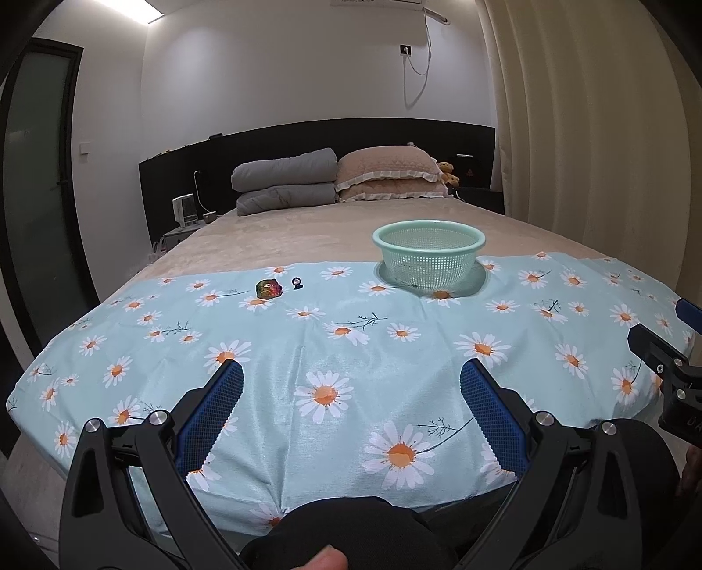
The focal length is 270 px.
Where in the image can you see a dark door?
(40, 197)

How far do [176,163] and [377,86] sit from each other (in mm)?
1706

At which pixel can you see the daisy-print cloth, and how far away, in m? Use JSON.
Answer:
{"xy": [351, 351], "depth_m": 0.301}

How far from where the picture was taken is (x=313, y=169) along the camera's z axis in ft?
4.768

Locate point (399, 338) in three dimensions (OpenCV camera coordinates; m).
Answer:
(0.059, 0.065, 0.319)

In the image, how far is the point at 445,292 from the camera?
42.7cm

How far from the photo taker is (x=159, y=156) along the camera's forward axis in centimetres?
164.8

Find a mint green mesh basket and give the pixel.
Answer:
(428, 253)

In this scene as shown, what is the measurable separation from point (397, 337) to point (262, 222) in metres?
0.963

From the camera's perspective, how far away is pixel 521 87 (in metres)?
1.141

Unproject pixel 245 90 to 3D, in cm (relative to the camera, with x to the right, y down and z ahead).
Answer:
(-81.7, -151.6, 158.1)

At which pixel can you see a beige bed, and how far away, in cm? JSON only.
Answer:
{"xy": [307, 237], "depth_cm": 79.1}

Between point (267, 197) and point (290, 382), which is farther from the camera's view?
point (267, 197)

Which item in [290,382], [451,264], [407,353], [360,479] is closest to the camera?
[360,479]

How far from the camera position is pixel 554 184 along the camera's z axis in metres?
1.194

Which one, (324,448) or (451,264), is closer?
(324,448)

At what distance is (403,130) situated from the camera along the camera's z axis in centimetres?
176.8

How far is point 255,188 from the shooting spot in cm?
146.5

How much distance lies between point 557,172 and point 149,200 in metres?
3.018

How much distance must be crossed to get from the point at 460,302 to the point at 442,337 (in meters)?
0.108

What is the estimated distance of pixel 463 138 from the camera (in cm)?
180.5
